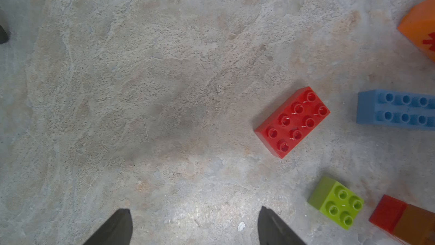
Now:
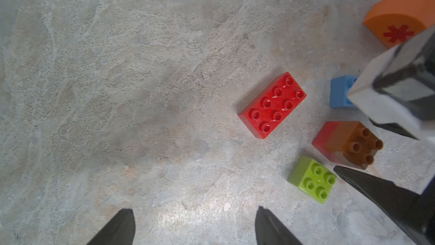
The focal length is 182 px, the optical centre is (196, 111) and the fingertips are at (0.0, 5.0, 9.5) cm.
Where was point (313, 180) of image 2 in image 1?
[336, 205]
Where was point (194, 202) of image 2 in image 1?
[207, 220]
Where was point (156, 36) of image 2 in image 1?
[169, 50]
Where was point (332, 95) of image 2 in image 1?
[359, 110]
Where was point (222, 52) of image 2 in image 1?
[238, 65]
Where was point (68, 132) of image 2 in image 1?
[84, 146]
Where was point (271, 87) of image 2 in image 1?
[290, 103]
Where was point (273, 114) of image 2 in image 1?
[292, 132]
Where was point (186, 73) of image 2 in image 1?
[199, 87]
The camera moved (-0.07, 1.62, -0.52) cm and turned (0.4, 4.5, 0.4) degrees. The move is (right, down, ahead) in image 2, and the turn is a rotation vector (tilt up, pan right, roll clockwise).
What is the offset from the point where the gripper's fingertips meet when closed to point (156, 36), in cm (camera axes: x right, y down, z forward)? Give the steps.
In image 1: (169, 50)
Lens distortion: small, but non-square pixels can throw off triangulation
Depth by eye ≈ 19.1 cm
Right of the camera ≈ -4.2 cm
Down from the camera ≈ -7.4 cm
From the fingertips = (right, down, depth) - fingertips = (-4.2, -7.4, 19.1) - (0.0, 5.0, 9.5) = (-4.2, -12.4, 9.6) cm
Between the fingers? no
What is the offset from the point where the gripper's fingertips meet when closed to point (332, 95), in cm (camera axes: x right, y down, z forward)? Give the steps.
In image 1: (359, 110)
Lens distortion: small
Without the rotation = (359, 110) rotated by (-0.4, -4.5, -0.4) degrees = (335, 110)
Shift in y = 110 - 95 = 15 px
Pixels from centre = 110 - 111 = -1 px
Depth = (focal length × move down - pixels from centre × move ahead) / shift = (182 × 1.62 - (-1) × (-0.52)) / 15 = (294.84 - 0.52) / 15 = 294.32 / 15 = 19.6 cm
Right of the camera = (x - centre x) × depth / focal length = (332 - 196) × 19.6 / 182 = 14.6 cm
Down from the camera = (y - centre y) × depth / focal length = (95 - 111) × 19.6 / 182 = -1.7 cm
From the fingertips = (right, down, depth) - fingertips = (14.6, -1.7, 19.6) - (0.0, 5.0, 9.5) = (14.6, -6.7, 10.1) cm
Between the fingers? no
